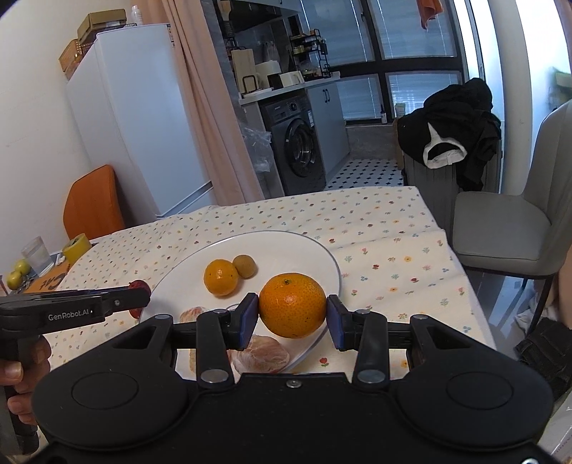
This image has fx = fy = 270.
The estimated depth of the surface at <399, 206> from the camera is 0.376 m.
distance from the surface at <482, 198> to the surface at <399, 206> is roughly 0.752 m
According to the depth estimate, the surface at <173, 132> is 1.028 m from the camera.
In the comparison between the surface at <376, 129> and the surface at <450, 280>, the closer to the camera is the surface at <450, 280>.
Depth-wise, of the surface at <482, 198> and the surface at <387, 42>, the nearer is the surface at <482, 198>.
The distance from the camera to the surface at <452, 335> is 0.071 m.
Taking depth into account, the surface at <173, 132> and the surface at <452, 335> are 1.222 m apart.
